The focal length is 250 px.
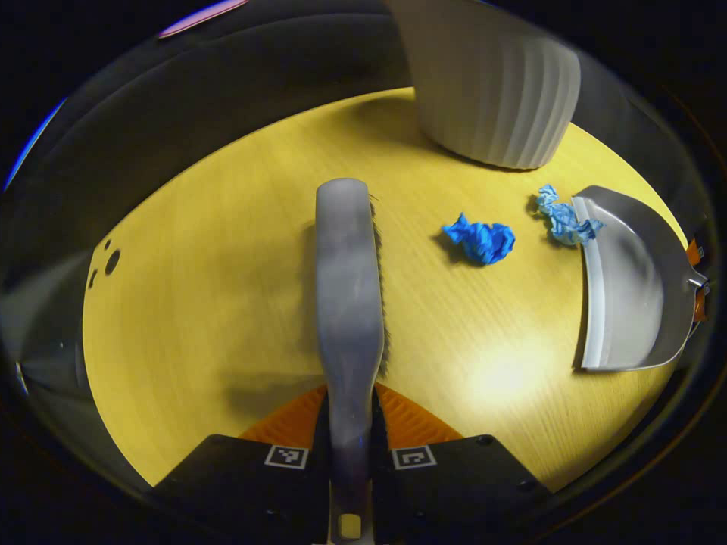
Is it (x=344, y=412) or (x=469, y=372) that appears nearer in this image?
(x=344, y=412)

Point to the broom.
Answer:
(349, 288)

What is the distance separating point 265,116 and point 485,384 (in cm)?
43.9

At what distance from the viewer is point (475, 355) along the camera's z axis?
14.5 cm

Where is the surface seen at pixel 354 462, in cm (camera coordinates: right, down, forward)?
(-0.3, 9.8, 7.8)

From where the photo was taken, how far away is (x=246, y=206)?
225 mm

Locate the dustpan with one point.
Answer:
(625, 279)

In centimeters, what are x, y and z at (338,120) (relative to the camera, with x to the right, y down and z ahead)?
(-3.2, -24.2, 27.6)

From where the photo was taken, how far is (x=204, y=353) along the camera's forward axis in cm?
16.0

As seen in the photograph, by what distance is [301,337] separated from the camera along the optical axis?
0.164m

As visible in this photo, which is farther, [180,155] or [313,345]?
[180,155]

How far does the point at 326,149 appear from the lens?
0.817 feet

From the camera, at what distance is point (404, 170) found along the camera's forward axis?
220mm

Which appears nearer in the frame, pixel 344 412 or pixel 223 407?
pixel 344 412

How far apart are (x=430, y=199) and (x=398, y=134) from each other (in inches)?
5.02

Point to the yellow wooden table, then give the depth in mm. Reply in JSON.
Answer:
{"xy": [209, 303], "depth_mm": 180}

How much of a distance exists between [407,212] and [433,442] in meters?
0.184

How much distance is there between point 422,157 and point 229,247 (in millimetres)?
223

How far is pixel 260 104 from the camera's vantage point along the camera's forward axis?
0.239 meters

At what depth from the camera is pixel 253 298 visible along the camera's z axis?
7.08 inches
